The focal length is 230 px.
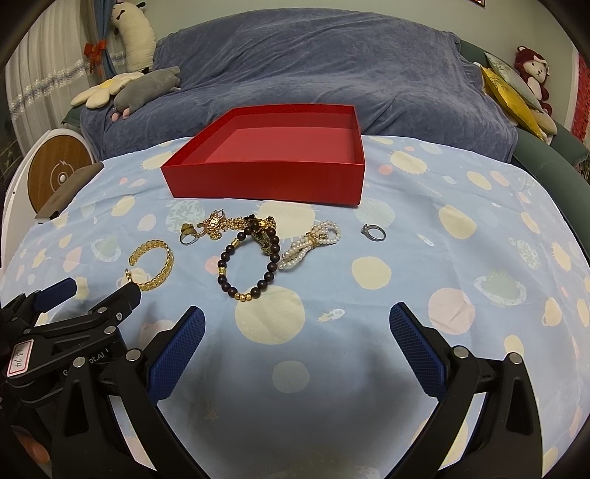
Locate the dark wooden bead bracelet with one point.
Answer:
(248, 264)

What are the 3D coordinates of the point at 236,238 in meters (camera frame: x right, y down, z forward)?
(-0.056, 0.000, 0.210)

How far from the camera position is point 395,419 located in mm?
100

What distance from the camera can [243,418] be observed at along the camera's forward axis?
107mm

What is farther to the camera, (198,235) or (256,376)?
(198,235)

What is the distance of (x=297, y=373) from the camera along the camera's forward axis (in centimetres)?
13.0

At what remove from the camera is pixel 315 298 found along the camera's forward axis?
0.553 feet

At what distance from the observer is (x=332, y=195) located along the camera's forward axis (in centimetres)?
22.8

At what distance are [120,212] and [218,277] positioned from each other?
22.0 cm

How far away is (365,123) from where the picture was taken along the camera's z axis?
28.05 inches

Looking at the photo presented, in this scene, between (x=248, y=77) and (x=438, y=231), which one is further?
(x=248, y=77)

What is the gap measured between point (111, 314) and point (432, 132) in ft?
3.203

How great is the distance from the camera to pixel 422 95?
2.256 ft

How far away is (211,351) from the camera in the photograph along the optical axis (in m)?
0.139

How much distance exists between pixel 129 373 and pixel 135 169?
0.429 metres

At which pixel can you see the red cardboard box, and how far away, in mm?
[266, 177], 227 mm

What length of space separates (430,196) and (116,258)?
37.2 cm

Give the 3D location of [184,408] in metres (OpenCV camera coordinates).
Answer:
(-0.074, 0.114, 0.107)

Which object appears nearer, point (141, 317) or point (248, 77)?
point (141, 317)
